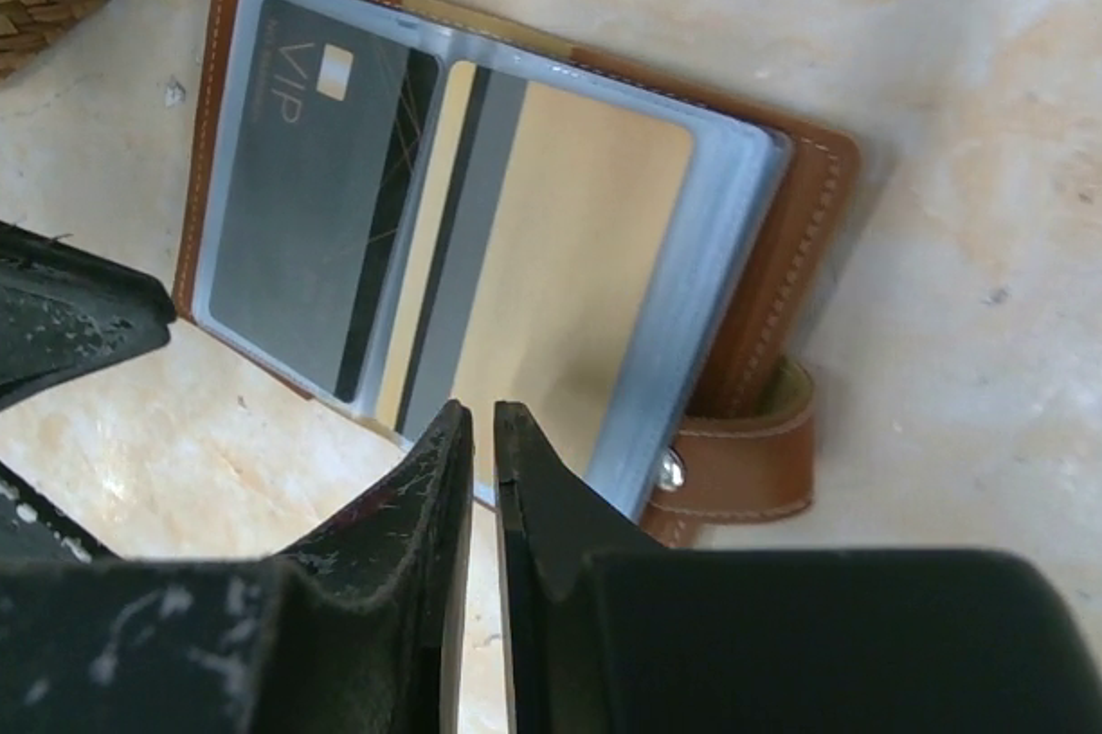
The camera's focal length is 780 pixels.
Input: The dark grey VIP card at pixel (344, 85): how long? Measure in metres.
Output: Approximately 0.084 m
Input: I want to know how far the dark grey VIP card at pixel (344, 85) is from the camera. Measure in metres.
Output: Approximately 0.174 m
